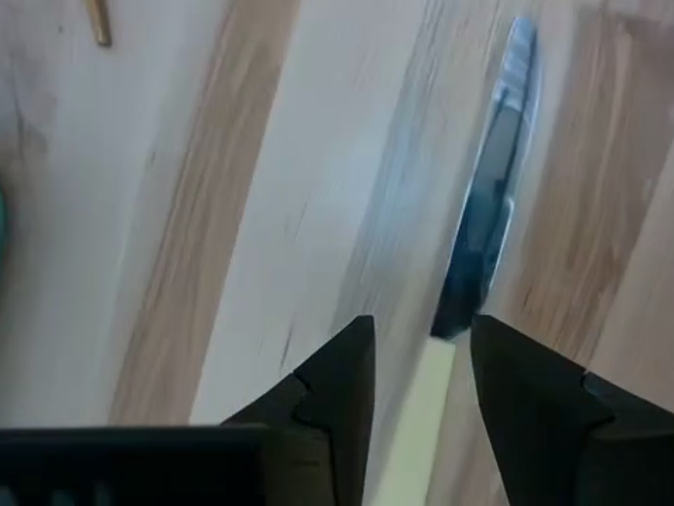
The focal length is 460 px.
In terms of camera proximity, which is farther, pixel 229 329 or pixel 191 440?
pixel 229 329

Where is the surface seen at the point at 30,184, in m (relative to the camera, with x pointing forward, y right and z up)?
(0.198, -0.125, 0.028)

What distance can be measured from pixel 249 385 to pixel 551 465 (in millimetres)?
131

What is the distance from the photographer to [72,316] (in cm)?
19.6

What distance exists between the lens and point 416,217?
0.511 ft

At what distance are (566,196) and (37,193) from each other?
20.5cm

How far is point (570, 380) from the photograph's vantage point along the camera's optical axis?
68 mm

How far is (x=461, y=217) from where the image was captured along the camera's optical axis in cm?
15.1

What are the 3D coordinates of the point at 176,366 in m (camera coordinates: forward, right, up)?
(0.185, -0.062, -0.044)

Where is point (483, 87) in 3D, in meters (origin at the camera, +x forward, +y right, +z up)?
(0.147, 0.049, 0.055)

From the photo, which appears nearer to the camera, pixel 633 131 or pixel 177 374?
pixel 633 131

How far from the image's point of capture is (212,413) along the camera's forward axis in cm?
18.1

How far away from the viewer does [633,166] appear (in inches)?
5.35

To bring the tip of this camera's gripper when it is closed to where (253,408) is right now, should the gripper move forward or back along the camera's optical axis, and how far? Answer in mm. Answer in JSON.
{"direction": "back", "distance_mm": 42}

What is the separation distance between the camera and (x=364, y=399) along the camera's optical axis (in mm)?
83

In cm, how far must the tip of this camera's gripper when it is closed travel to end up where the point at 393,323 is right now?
5.2

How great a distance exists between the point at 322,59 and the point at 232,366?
0.118 meters

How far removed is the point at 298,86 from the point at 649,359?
0.151 m

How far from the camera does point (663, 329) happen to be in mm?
136

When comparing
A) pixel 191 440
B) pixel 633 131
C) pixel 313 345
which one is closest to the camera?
pixel 191 440

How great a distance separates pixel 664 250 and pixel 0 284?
0.840 ft

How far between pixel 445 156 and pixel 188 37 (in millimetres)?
106

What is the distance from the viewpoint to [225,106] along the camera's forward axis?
0.568 feet

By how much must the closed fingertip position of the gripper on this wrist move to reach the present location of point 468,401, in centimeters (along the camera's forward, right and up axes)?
(4.6, 2.5, -3.1)

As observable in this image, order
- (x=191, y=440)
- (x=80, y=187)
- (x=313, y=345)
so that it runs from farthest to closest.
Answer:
(x=80, y=187) > (x=313, y=345) > (x=191, y=440)

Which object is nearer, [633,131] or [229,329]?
[633,131]

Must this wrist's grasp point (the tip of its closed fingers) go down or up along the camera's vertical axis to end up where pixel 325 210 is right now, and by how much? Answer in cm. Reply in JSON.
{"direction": "up", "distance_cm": 3.5}
